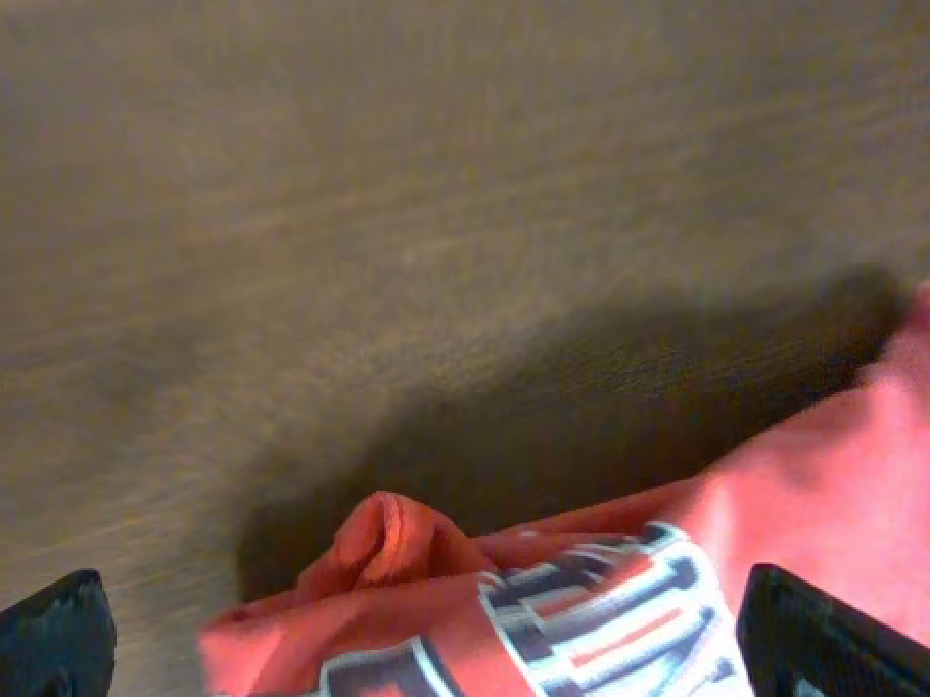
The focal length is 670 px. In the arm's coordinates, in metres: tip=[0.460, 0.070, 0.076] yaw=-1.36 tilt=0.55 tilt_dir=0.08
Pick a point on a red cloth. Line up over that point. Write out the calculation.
Red cloth: at (904, 493)
Where the gripper would land: (406, 541)
Offset right in the image ≈ 0.130 m
Offset up in the image ≈ 0.009 m
Image right, in the arm's axes = (cos(yaw), sin(yaw)) = (cos(-1.36), sin(-1.36)) = (0.209, -0.978)
Image up, in the arm's axes = (-sin(yaw), cos(yaw)) = (0.978, 0.209)
Move = offset right * image right + offset up * image up = 0.130 * (0.209, -0.978) + 0.009 * (0.978, 0.209) = (0.036, -0.125) m
Target = tip + move = (0.460, 0.070) + (0.036, -0.125) = (0.496, -0.055) m
Distance to move = sqrt(0.036^2 + (-0.125)^2) = 0.130 m
Lined up before moving (within 0.02 m)? 0.130 >= 0.02, so no
